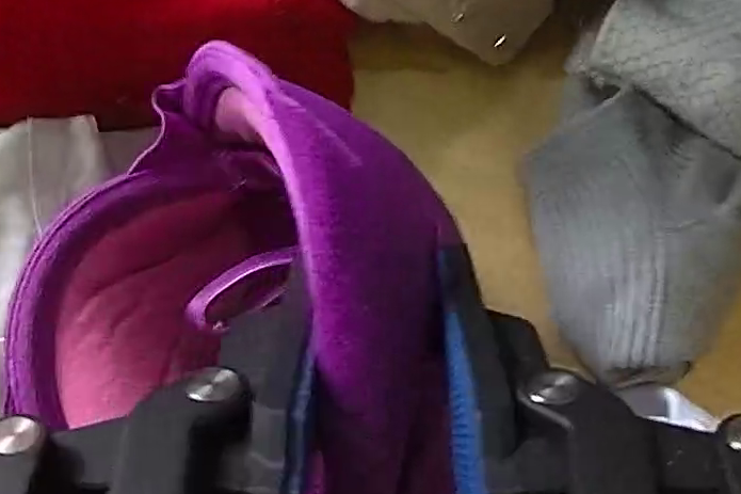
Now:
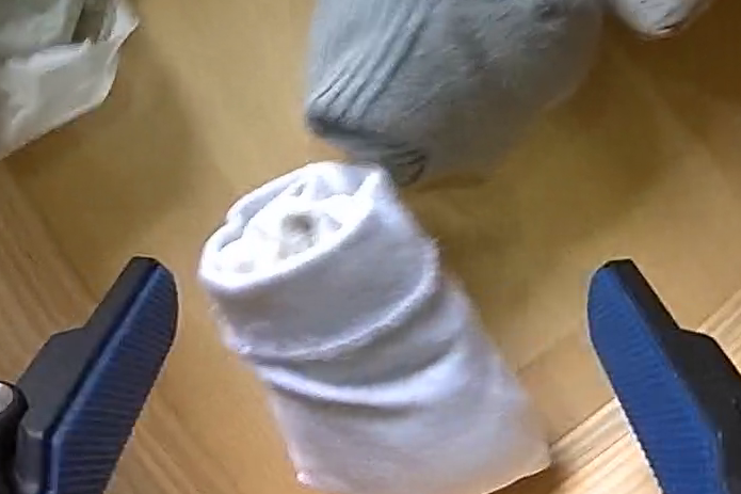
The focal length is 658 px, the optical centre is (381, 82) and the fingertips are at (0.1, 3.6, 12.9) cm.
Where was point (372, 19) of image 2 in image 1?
[625, 272]
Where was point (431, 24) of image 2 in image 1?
[672, 261]
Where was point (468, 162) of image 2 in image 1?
[708, 345]
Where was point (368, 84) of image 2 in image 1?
[649, 330]
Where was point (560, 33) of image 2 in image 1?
out of view
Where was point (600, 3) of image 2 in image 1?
out of view
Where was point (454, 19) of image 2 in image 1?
[686, 250]
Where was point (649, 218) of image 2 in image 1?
out of view
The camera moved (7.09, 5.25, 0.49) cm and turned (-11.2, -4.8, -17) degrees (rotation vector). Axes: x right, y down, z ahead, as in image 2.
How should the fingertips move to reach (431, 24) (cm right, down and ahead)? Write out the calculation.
In image 1: (672, 261)
Lens distortion: too large to triangulate
Estimated depth ≈ 14.9 cm
Right of the camera = (x - centre x) · depth / focal length = (431 - 381) · 14.9 / 658 = 1.1 cm
Down from the camera = (y - centre y) · depth / focal length = (24 - 82) · 14.9 / 658 = -1.3 cm
From the fingertips = (right, down, depth) - fingertips = (1.1, -1.3, 14.9) - (0.1, 3.6, 12.9) = (1.0, -4.9, 2.0) cm
Between the fingers? no
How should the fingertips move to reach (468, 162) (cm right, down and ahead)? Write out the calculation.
In image 1: (708, 345)
Lens distortion: too large to triangulate
Estimated depth ≈ 16.5 cm
Right of the camera = (x - centre x) · depth / focal length = (468 - 381) · 16.5 / 658 = 2.2 cm
Down from the camera = (y - centre y) · depth / focal length = (162 - 82) · 16.5 / 658 = 2.0 cm
From the fingertips = (right, down, depth) - fingertips = (2.2, 2.0, 16.5) - (0.1, 3.6, 12.9) = (2.1, -1.6, 3.6) cm
Between the fingers? no
